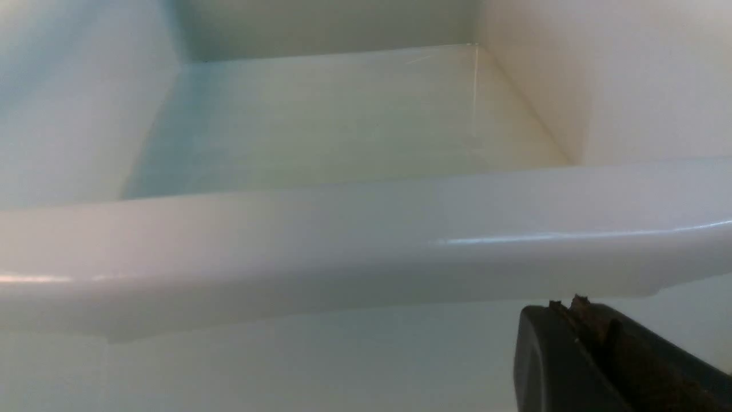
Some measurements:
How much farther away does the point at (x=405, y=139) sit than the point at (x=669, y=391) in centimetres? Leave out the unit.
35.1
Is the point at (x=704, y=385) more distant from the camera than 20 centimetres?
No.
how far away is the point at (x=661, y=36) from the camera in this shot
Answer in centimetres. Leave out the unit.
28.0
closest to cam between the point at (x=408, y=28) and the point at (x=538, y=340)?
point at (x=538, y=340)
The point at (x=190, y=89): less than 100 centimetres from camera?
Yes.
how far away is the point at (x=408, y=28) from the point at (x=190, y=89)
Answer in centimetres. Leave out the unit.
23.4
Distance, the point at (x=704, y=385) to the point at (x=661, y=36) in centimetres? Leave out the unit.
25.3
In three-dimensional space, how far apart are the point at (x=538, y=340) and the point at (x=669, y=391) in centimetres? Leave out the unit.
2.3
